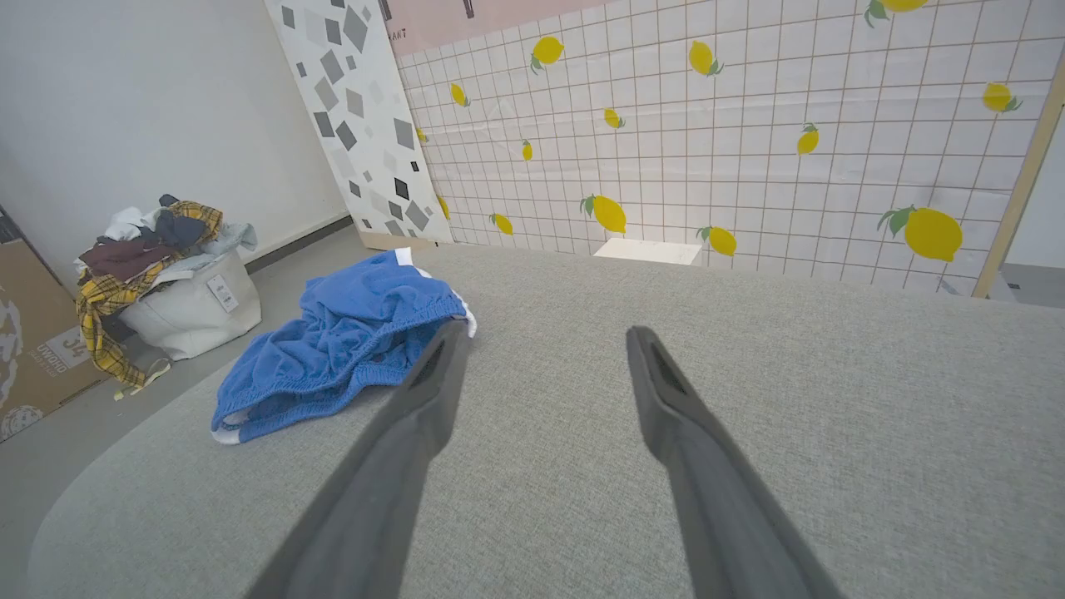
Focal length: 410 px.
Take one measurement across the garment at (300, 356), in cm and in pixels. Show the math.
True size ≈ 19.2 cm
Opposite edges: (217, 395), (450, 287)
Size in pixels = sqrt((450 - 217)^2 + (395 - 287)^2) = 257 px
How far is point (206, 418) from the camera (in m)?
0.347
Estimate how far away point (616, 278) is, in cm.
40.2
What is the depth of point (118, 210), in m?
1.386
